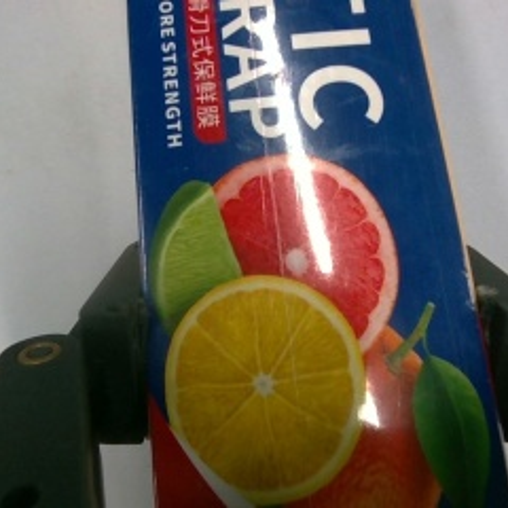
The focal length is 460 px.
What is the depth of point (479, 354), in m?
0.06
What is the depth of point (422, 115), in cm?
6.7
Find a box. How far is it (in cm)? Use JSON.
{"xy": [322, 407], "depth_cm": 6.0}
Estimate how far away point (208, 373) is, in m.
0.06
